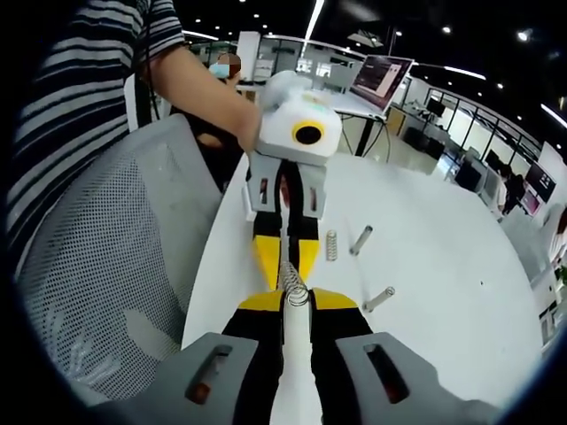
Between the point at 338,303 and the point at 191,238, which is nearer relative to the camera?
the point at 338,303

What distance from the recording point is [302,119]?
14.0cm

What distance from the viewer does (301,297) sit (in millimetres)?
113

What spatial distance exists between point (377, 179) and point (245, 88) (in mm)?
1766

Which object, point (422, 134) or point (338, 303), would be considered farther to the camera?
point (422, 134)

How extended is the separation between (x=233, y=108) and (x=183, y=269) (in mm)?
229

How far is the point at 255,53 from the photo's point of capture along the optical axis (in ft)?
12.583

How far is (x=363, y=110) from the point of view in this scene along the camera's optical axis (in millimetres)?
524

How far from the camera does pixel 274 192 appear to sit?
0.562ft

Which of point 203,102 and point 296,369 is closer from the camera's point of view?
point 296,369

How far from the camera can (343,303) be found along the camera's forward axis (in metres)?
0.084

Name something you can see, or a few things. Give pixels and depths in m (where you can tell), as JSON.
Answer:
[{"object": "mesh chair", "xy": [116, 266]}, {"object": "white table", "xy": [425, 266], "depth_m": 0.276}, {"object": "upright spring", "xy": [332, 245], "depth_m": 0.281}]

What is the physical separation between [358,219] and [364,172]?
0.719ft

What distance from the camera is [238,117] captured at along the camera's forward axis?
21.8cm

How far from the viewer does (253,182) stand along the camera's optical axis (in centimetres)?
16.9

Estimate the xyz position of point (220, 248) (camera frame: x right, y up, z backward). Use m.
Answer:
(-0.102, -0.055, -0.251)

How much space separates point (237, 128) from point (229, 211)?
0.468 feet

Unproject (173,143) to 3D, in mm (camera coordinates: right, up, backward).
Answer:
(-167, 94, -216)
